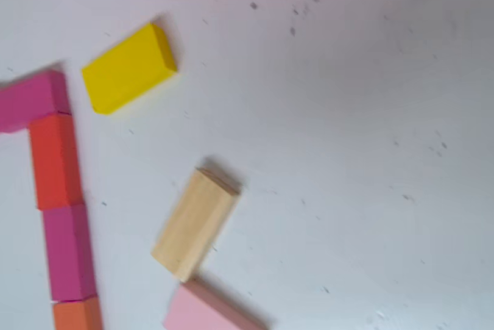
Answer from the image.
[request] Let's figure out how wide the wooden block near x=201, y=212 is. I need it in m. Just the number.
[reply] 0.030
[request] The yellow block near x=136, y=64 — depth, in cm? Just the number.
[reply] 25.7
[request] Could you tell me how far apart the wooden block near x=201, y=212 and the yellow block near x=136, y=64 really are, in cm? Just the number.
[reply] 9.6
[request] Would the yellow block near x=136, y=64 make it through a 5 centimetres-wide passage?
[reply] Yes
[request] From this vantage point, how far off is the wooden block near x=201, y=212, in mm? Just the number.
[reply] 243
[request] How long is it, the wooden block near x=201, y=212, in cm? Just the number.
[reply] 6.1
